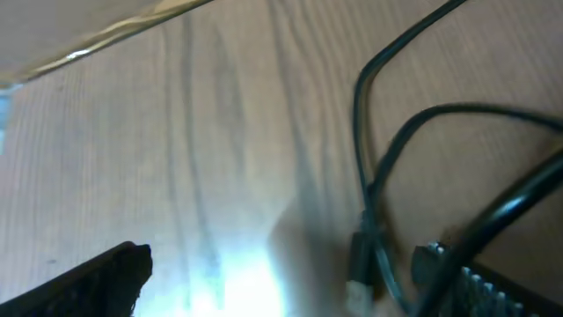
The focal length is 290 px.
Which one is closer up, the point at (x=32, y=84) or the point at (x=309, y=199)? the point at (x=309, y=199)
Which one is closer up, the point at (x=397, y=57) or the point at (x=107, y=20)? the point at (x=397, y=57)
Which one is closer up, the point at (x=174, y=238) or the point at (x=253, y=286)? the point at (x=253, y=286)
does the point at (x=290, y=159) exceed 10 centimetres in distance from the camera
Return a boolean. true
